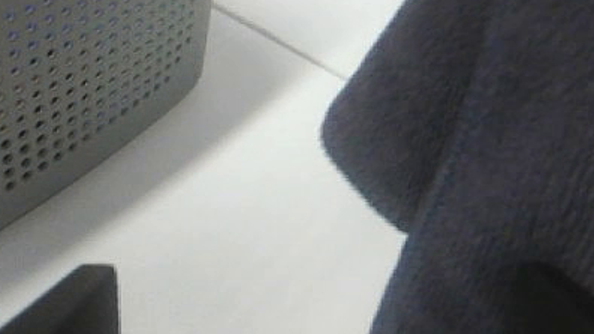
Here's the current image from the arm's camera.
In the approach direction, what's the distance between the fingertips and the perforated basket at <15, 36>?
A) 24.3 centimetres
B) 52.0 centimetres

A

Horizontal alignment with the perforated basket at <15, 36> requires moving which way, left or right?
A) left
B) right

A

